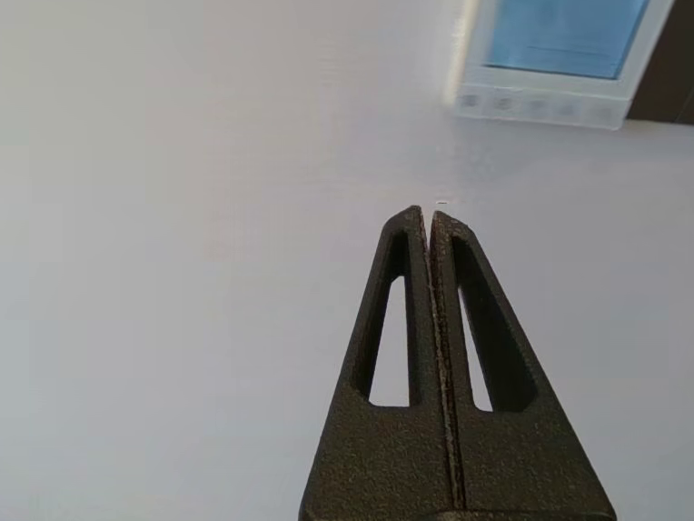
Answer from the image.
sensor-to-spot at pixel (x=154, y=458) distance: 44.9 centimetres
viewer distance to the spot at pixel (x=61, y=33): 25.0 centimetres
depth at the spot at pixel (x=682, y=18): 24.5 centimetres
